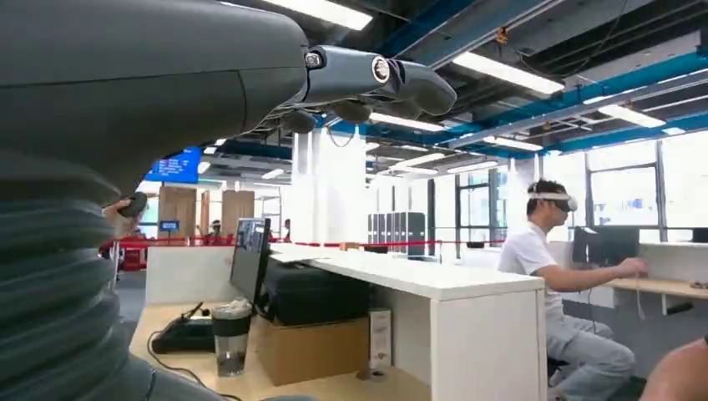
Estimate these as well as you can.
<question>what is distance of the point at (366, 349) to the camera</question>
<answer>84.6cm</answer>
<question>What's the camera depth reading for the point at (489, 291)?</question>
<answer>51.5cm</answer>
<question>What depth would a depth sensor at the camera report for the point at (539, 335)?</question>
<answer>55.4cm</answer>
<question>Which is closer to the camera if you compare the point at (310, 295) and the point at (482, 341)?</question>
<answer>the point at (482, 341)</answer>
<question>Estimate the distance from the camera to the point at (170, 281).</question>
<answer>136.2cm</answer>
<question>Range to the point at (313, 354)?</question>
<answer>78.6cm</answer>
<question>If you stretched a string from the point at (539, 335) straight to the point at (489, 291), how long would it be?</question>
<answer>12.8cm</answer>
